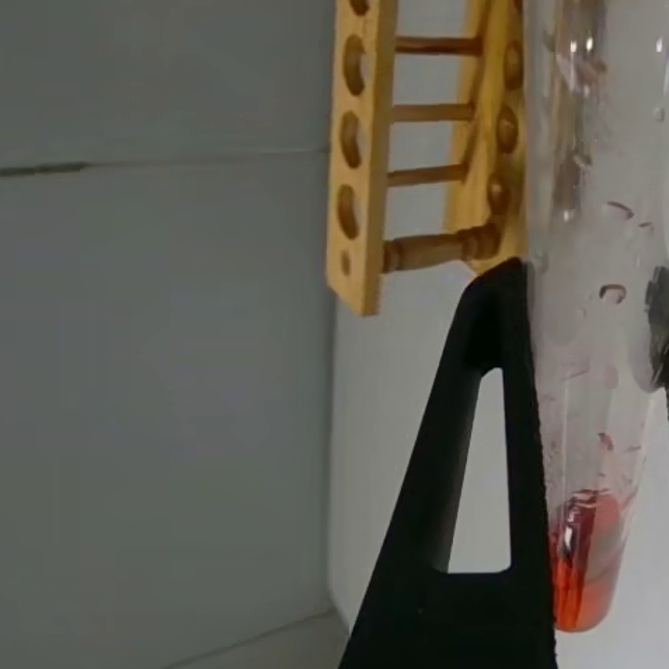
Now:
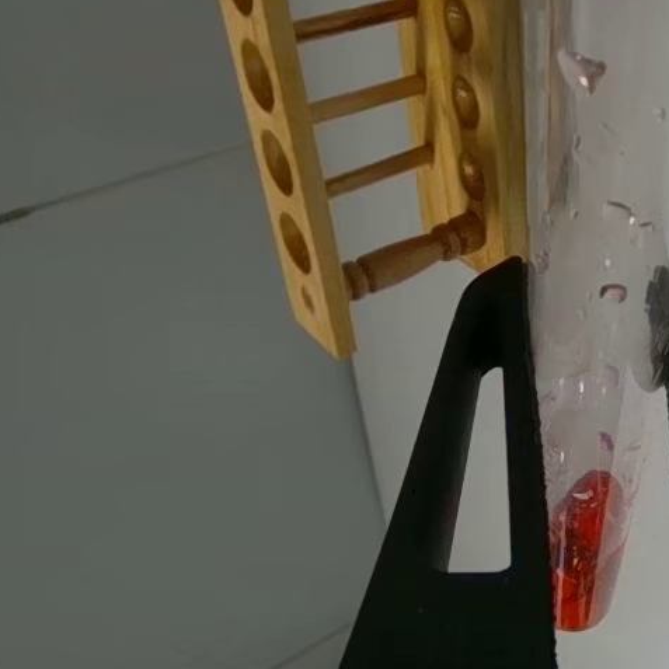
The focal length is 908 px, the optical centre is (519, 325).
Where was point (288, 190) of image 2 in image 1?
[355, 164]
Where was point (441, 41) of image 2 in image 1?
[496, 78]
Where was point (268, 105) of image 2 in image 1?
[358, 91]
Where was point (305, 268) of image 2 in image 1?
[351, 235]
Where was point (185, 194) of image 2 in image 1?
[224, 184]
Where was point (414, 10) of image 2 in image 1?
[479, 50]
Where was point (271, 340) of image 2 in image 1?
[265, 334]
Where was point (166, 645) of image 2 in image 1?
[96, 612]
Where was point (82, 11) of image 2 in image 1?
[178, 7]
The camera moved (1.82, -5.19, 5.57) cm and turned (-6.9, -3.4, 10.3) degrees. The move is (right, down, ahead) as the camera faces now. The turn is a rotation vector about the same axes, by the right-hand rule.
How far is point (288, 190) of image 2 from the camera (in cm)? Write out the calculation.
Match in image 1: (355, 164)
Lens distortion: small
With the camera's turn undone = (355, 164) rotated by (6.9, 3.4, -10.3) degrees = (370, 79)
Disparity in y = 79 - 190 = -111 px
Pixels from centre = 79 - 325 = -246 px
Depth = (focal length × move down - pixels from centre × move ahead) / disparity = (908 × (-5.19) - (-246) × 5.57) / (-111) = (-4712.52 - (-1370.22)) / (-111) = -3342.3 / (-111) = 30.1 cm
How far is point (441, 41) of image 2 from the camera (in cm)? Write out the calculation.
Match in image 1: (496, 78)
Lens distortion: small
With the camera's turn undone = (496, 78) rotated by (6.9, 3.4, -10.3) degrees = (494, -39)
Disparity in y = -39 - 41 = -80 px
Pixels from centre = -39 - 325 = -364 px
Depth = (focal length × move down - pixels from centre × move ahead) / disparity = (908 × (-5.19) - (-364) × 5.57) / (-80) = (-4712.52 - (-2027.48)) / (-80) = -2685.04 / (-80) = 33.6 cm
